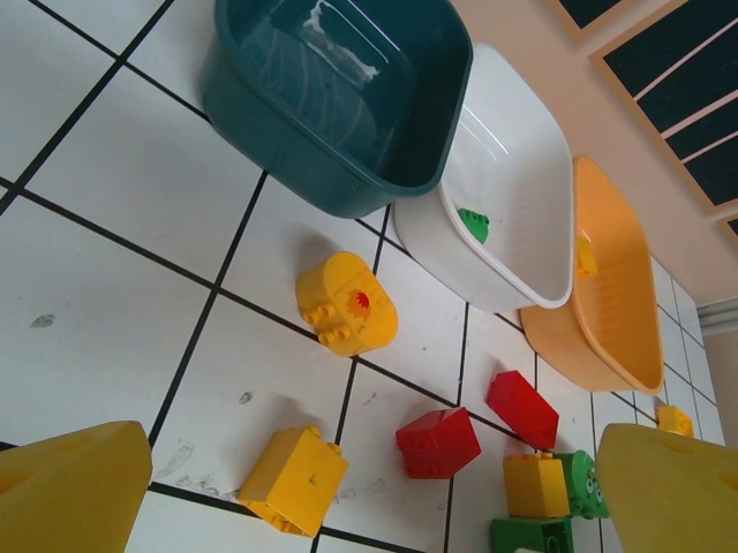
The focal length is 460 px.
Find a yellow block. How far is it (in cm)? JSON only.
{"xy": [293, 483], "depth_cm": 21.0}
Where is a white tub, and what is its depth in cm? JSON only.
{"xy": [509, 167], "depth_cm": 49.7}
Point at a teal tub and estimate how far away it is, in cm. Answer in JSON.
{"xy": [339, 92], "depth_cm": 36.4}
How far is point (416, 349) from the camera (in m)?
0.333
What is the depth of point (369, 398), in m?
0.292
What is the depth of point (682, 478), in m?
0.070
